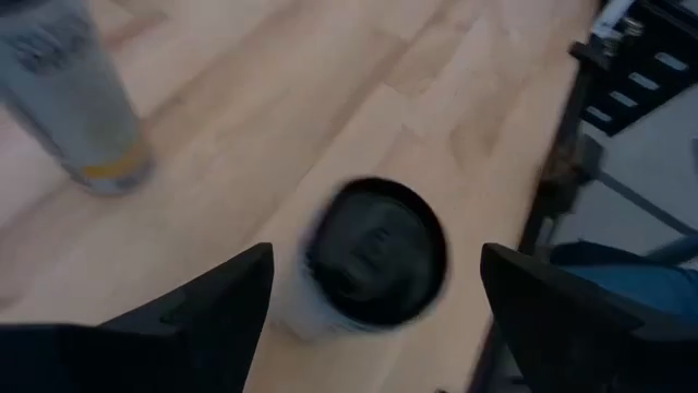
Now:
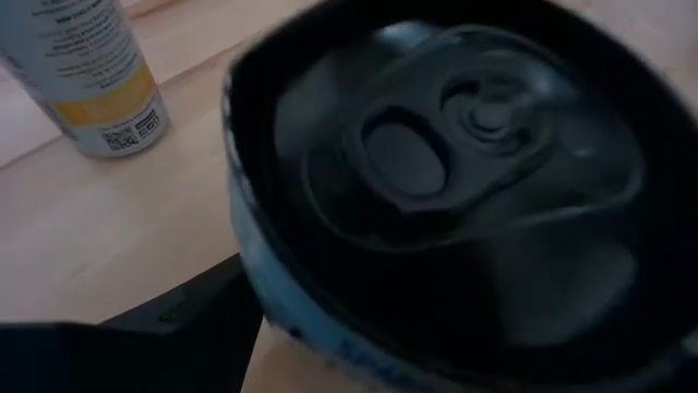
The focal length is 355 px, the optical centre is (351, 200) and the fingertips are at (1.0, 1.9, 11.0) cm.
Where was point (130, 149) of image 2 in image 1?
[129, 187]
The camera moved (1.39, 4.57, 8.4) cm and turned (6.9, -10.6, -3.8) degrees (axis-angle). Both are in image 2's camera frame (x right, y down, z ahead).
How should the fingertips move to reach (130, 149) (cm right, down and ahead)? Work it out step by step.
In image 1: (129, 187)
Lens distortion: small
Without the rotation = (129, 187) rotated by (-6.9, 10.6, 3.8) degrees = (211, 218)
Parallax in x = 211 - 130 = 81 px
Pixels from centre = 211 - 351 = -140 px
Depth = (focal length * move right - pixels from centre * move ahead) / parallax = (355 * 1.39 - (-140) * 8.4) / 81 = (493.45 - (-1176)) / 81 = 1669.45 / 81 = 20.6 cm
Right of the camera ~ -13.0 cm
Down from the camera ~ -3.0 cm
Offset = (right, down, depth) - fingertips = (-13.0, -3.0, 20.6) - (1.0, 1.9, 11.0) = (-14.0, -4.9, 9.6) cm
Would closing now pinch that exact spot? no
